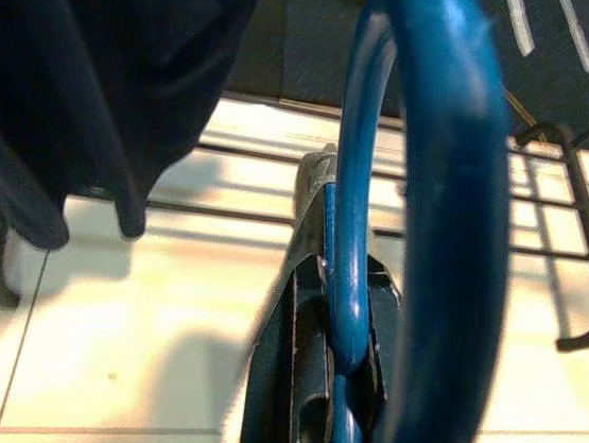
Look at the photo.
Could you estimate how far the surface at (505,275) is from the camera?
5.8 cm.
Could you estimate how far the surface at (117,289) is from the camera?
66.2 cm.
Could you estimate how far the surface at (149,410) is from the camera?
61.2 cm.
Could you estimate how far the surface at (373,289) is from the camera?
7.9 cm.
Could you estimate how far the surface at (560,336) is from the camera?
79.2 cm.
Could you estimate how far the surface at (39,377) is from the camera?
60.4 cm.
